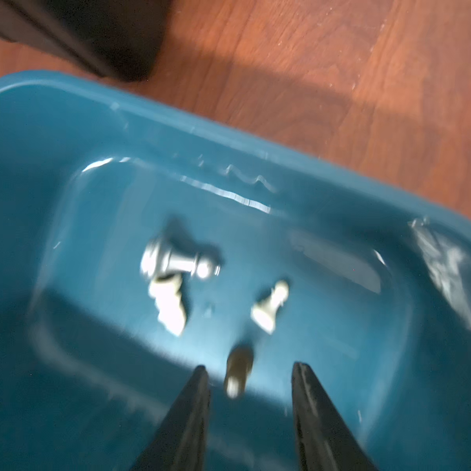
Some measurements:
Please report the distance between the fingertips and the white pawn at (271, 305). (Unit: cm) 6.2 cm
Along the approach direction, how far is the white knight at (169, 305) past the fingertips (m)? 0.060 m
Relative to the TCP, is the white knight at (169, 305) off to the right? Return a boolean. False
